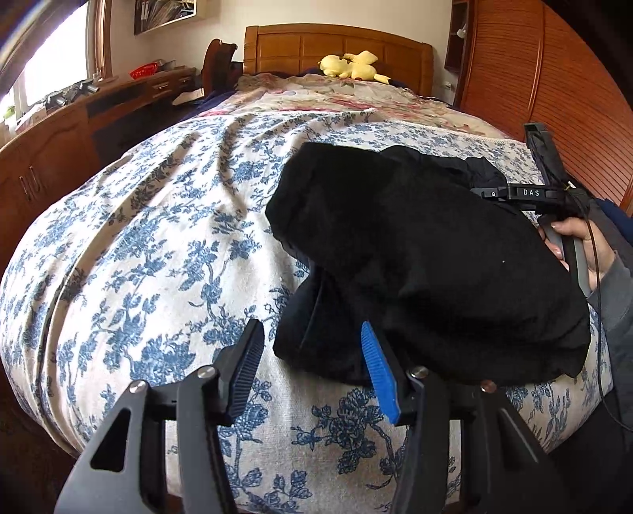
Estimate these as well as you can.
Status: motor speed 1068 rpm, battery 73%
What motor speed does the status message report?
1068 rpm
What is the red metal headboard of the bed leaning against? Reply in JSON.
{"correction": "The headboard is brown and looks wooden, not red metal.", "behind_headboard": "a pale wall"}
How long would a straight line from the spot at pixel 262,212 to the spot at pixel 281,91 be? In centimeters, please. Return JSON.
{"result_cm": 111.2}
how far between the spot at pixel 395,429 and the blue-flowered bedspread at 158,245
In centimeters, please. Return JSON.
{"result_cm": 24.1}
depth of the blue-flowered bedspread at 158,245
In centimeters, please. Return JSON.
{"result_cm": 20.1}
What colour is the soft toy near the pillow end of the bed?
It is yellow.
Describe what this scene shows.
A bedroom is seen through a wide-angle camera, with a large bed in the middle and a dark bundle of cloth lying on it. There is a window and a long wooden desk or cabinet on the left, and a slatted wooden wardrobe on the right. Gripper jaws reach in from the bottom, and a person's hand holds another device at the right edge.
